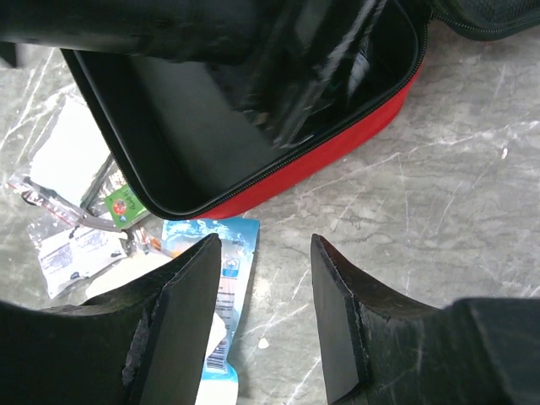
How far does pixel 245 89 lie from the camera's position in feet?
0.598

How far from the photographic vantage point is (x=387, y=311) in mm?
65

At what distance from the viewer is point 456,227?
0.275 meters

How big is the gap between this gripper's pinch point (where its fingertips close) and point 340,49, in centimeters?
9.9

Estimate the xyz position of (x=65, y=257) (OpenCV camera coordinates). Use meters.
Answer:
(-0.216, 0.058, 0.336)

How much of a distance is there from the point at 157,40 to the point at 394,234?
0.230 meters

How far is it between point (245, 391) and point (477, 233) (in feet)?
0.807

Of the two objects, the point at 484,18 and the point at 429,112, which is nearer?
the point at 484,18

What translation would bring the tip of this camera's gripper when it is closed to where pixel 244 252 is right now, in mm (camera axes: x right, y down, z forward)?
(-24, 29, 153)

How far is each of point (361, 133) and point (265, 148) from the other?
0.092 metres

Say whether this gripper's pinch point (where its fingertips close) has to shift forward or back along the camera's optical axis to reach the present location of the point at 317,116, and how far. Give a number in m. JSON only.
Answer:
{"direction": "forward", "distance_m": 0.073}

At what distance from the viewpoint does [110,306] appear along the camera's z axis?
0.070 metres

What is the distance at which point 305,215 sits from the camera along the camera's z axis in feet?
0.984

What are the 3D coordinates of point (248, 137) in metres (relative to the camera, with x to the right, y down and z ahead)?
(-0.026, -0.059, 0.310)

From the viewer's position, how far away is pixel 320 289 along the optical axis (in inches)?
4.50

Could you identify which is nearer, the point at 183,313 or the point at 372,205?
the point at 183,313

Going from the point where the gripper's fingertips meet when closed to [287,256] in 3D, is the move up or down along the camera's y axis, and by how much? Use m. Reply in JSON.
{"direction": "down", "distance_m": 0.032}

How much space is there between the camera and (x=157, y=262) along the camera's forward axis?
323mm

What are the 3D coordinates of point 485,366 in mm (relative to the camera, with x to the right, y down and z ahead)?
(19, 15, 30)

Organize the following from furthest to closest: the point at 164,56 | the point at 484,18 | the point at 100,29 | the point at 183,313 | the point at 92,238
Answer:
the point at 92,238 → the point at 484,18 → the point at 164,56 → the point at 100,29 → the point at 183,313

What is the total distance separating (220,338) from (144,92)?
248mm

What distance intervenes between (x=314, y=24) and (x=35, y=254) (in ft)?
1.213

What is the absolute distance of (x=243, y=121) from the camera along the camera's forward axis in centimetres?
31.2

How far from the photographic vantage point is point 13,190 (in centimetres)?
36.5

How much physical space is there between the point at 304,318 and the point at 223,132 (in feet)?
0.611

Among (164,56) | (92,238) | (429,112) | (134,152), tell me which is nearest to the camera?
(164,56)
